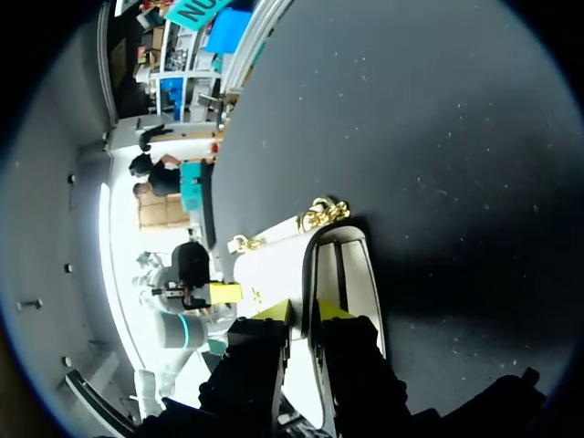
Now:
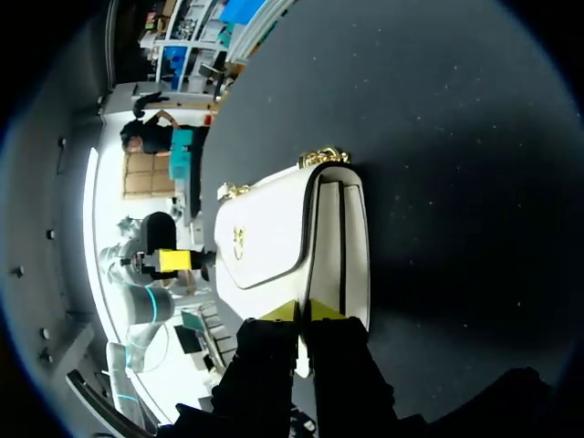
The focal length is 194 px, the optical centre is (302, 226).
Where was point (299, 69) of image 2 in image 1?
[289, 112]
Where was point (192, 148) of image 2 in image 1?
[201, 180]
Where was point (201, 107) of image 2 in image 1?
[206, 135]
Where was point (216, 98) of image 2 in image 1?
[219, 126]
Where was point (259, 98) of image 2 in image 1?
[255, 141]
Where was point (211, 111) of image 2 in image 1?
[216, 139]
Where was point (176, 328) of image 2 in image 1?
[203, 354]
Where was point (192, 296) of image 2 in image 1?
[216, 323]
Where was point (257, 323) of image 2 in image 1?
on the gripper
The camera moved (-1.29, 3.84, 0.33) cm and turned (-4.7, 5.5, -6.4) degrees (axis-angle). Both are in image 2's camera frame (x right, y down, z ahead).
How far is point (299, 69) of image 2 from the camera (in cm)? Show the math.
Same point in image 1: (289, 112)
Lens distortion: too large to triangulate
Depth ≈ 16.2 cm
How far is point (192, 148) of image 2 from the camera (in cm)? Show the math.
Same point in image 1: (201, 180)
Lens distortion: too large to triangulate
Depth ≈ 115.0 cm
